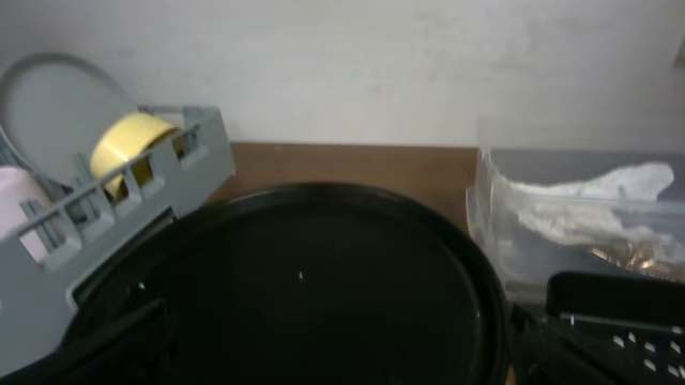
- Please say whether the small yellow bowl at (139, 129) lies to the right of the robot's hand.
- nope
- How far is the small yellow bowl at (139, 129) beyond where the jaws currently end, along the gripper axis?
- ~32.0 centimeters
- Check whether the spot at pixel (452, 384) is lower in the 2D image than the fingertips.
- yep
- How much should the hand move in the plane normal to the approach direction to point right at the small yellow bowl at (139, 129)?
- 23.4 centimeters left / 3.0 centimeters down
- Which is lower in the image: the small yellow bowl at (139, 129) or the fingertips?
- the fingertips
